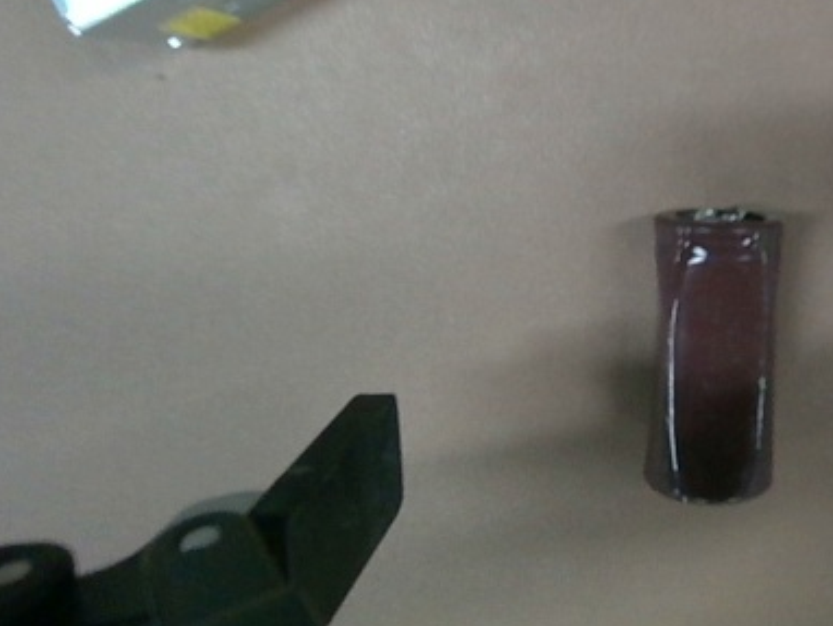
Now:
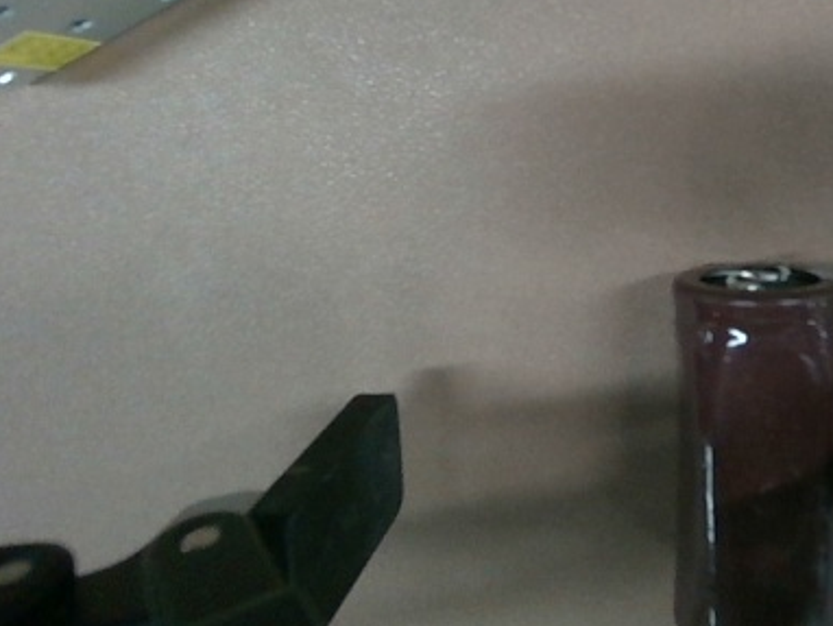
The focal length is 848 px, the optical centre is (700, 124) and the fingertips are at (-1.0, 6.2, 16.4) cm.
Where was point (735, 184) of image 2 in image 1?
[710, 146]
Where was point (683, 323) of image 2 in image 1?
[660, 247]
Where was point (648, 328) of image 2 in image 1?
[639, 255]
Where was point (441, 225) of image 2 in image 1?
[484, 168]
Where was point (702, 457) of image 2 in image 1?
[667, 348]
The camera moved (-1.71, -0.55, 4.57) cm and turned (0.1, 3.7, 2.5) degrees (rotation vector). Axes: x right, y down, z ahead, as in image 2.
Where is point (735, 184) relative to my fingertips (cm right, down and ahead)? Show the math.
In image 1: (710, 146)
Lens distortion: small
Corrected for the turn = (710, 146) rotated by (-0.1, -3.7, -2.5) degrees = (656, 148)
Disparity in x = 656 - 735 = -79 px
Pixels from centre = 656 - 700 = -44 px
Depth = (focal length × move right - pixels from centre × move ahead) / disparity = (848 × (-1.71) - (-44) × 4.57) / (-79) = (-1450.08 - (-201.08)) / (-79) = -1249 / (-79) = 15.8 cm
Right of the camera = (x - centre x) × depth / focal length = (735 - 700) × 15.8 / 848 = 0.7 cm
Down from the camera = (y - centre y) × depth / focal length = (184 - 124) × 15.8 / 848 = 1.1 cm
Offset = (right, down, depth) - fingertips = (0.7, 1.1, 15.8) - (-1.0, 6.2, 16.4) = (1.7, -5.1, -0.6) cm
Between the fingers? no
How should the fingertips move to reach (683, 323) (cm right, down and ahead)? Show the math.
In image 1: (660, 247)
Lens distortion: small
Corrected for the turn = (660, 247) rotated by (-0.1, -3.7, -2.5) degrees = (610, 252)
Disparity in x = 610 - 683 = -73 px
Pixels from centre = 610 - 700 = -90 px
Depth = (focal length × move right - pixels from centre × move ahead) / disparity = (848 × (-1.71) - (-90) × 4.57) / (-73) = (-1450.08 - (-411.3)) / (-73) = -1038.78 / (-73) = 14.2 cm
Right of the camera = (x - centre x) × depth / focal length = (683 - 700) × 14.2 / 848 = -0.3 cm
Down from the camera = (y - centre y) × depth / focal length = (323 - 124) × 14.2 / 848 = 3.3 cm
Offset = (right, down, depth) - fingertips = (-0.3, 3.3, 14.2) - (-1.0, 6.2, 16.4) = (0.7, -2.9, -2.2) cm
Between the fingers? no
